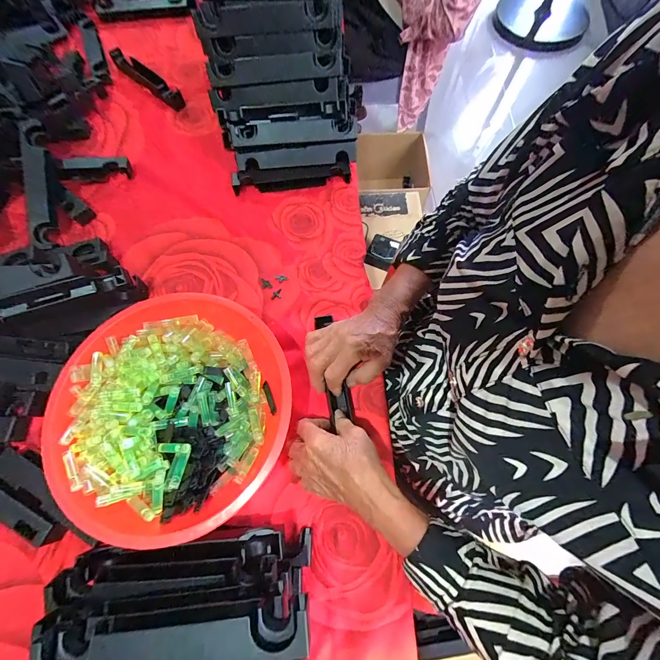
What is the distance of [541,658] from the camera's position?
8.26 inches

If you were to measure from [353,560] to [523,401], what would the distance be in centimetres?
26.3

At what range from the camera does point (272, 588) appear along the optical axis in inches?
10.08

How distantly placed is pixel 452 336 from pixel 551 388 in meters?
0.100

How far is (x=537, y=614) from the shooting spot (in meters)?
0.229

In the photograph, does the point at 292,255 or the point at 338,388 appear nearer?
the point at 338,388

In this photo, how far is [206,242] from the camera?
493 millimetres

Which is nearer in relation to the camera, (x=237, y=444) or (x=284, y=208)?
(x=237, y=444)

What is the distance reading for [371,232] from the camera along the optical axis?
0.882 meters

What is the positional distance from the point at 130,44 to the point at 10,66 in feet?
0.875

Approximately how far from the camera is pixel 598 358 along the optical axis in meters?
0.161

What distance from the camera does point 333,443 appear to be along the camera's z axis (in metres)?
0.304

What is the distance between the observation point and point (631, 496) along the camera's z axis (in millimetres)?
157

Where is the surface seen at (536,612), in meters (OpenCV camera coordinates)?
(0.153, 0.210, 0.230)

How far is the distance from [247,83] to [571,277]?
518mm

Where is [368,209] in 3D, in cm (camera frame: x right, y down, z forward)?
(11.3, -35.5, 91.4)

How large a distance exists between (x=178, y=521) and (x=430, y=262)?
396 millimetres

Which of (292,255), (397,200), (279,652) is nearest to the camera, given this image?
(279,652)

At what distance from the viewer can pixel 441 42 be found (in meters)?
0.786

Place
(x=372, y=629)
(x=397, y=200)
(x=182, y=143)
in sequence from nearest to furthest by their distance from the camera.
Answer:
(x=372, y=629), (x=182, y=143), (x=397, y=200)

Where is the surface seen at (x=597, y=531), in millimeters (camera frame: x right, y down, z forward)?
(150, 113, 173)

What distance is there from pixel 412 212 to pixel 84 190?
0.761 m

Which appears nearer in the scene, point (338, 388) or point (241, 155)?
point (338, 388)
